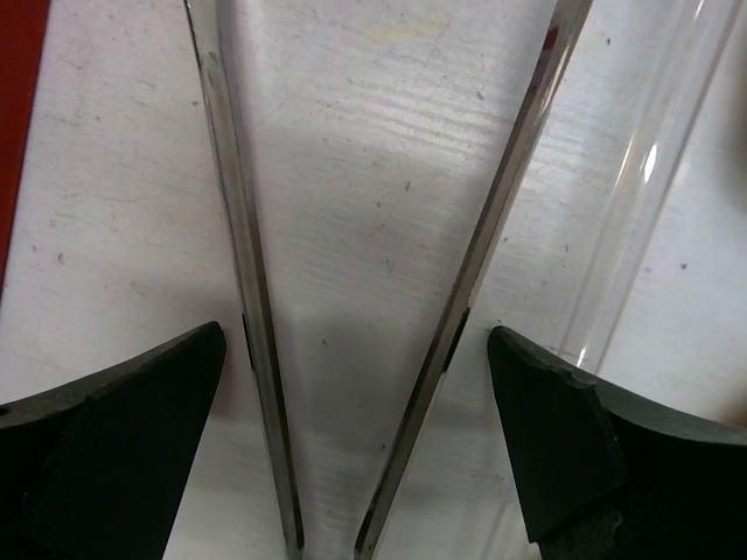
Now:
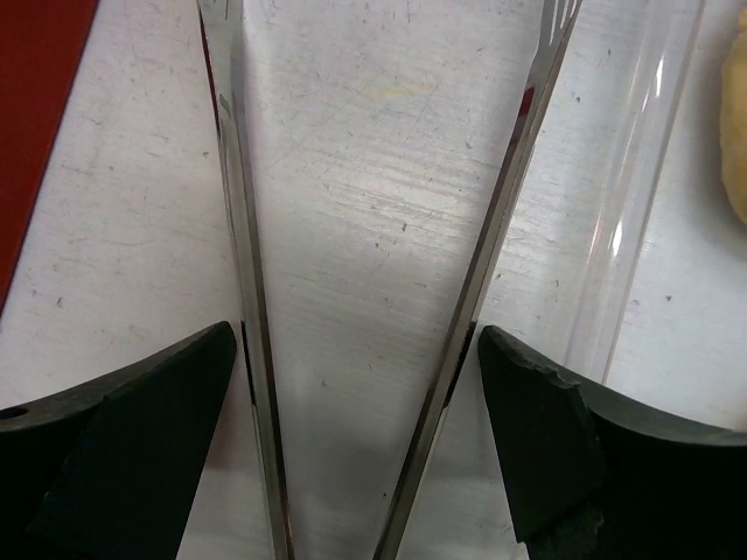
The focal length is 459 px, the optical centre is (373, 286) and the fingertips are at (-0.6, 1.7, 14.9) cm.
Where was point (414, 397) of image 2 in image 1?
[414, 357]
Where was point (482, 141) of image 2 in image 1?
[496, 91]
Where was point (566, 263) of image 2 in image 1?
[578, 227]
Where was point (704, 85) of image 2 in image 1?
out of view
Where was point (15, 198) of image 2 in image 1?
[2, 152]
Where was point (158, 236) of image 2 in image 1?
[151, 192]
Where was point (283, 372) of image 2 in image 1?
[283, 329]
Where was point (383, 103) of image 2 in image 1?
[387, 45]
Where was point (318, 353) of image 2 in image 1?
[318, 312]
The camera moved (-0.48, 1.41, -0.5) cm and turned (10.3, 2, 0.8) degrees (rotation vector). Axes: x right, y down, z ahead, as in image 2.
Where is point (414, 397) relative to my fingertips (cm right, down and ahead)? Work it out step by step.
In image 1: (414, 357)
Lens distortion: small
With the camera's turn undone = (414, 357) rotated by (-10.3, -2, -0.8) degrees = (401, 444)
Shift in y = 444 − 397 = 47 px
Pixels from centre = 444 − 286 = 158 px
Depth = (focal length × move down − pixels from centre × move ahead) / shift = (459 × 1.41 − 158 × (-0.5)) / 47 = (647.19 − (-79)) / 47 = 726.19 / 47 = 15.5 cm
Right of the camera = (x − centre x) × depth / focal length = (414 − 373) × 15.5 / 459 = 1.4 cm
Down from the camera = (y − centre y) × depth / focal length = (397 − 286) × 15.5 / 459 = 3.7 cm
Offset = (right, down, depth) − fingertips = (1.4, 3.7, 15.5) − (-0.6, 1.7, 14.9) = (2.0, 2.0, 0.6) cm
Is that point where the fingertips would close? maybe
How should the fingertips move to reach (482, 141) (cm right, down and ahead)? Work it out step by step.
In image 1: (496, 91)
Lens distortion: small
With the camera's turn undone = (496, 91) rotated by (-10.3, -2, -0.8) degrees = (471, 182)
Shift in y = 182 − 141 = 41 px
Pixels from centre = 182 − 286 = -104 px
Depth = (focal length × move down − pixels from centre × move ahead) / shift = (459 × 1.41 − (-104) × (-0.5)) / 41 = (647.19 − 52) / 41 = 595.19 / 41 = 14.5 cm
Right of the camera = (x − centre x) × depth / focal length = (482 − 373) × 14.5 / 459 = 3.4 cm
Down from the camera = (y − centre y) × depth / focal length = (141 − 286) × 14.5 / 459 = -4.6 cm
Offset = (right, down, depth) − fingertips = (3.4, -4.6, 14.5) − (-0.6, 1.7, 14.9) = (4.0, -6.3, -0.4) cm
Is that point where the fingertips would close? no
